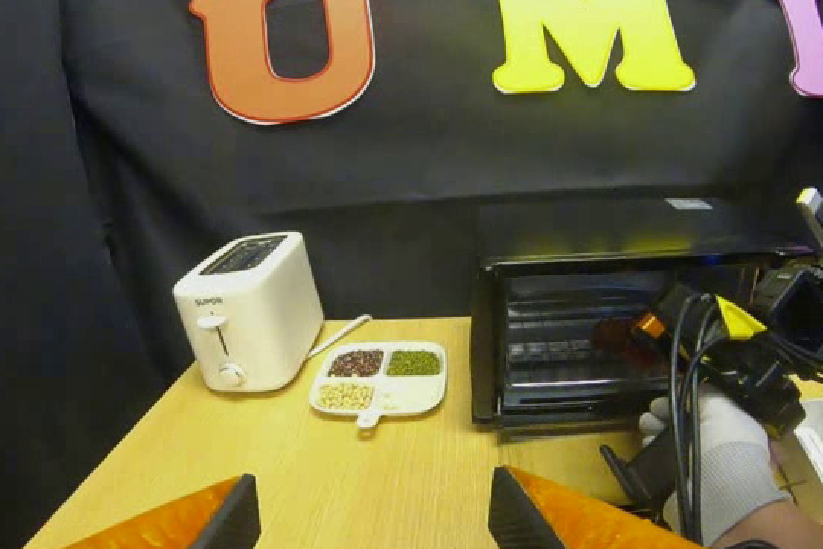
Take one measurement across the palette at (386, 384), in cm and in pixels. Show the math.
Actual size ≈ 15.0 cm
Edges: (311, 387), (445, 382)
Apparent size = √((445 − 311)² + (387 − 382)²) = 134 px
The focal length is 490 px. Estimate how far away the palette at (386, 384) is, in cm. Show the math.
Distance from the camera = focal length × actual size / apparent size = 490 × 15.0 / 134 = 54.9 cm
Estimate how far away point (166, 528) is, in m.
0.104
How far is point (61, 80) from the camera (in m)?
0.590
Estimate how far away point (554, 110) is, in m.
0.641
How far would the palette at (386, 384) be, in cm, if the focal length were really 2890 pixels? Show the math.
Distance from the camera = focal length × actual size / apparent size = 2890 × 15.0 / 134 = 323.5 cm
